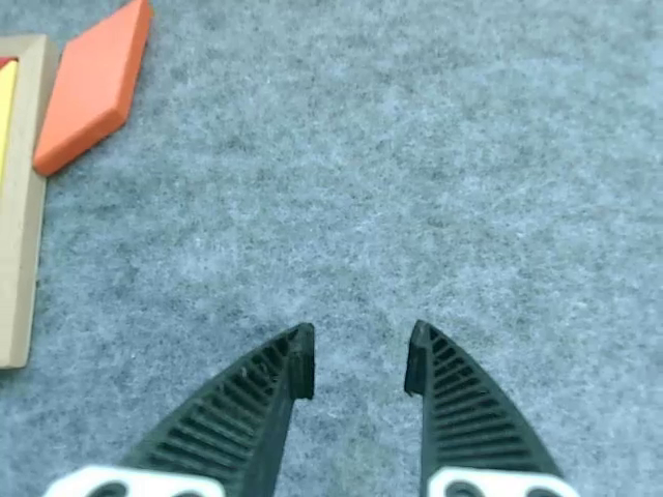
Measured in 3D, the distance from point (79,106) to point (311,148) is 81 mm.
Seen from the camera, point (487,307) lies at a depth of 147 mm.
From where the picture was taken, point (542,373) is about 141 mm away.
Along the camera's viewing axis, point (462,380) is 101 mm out.
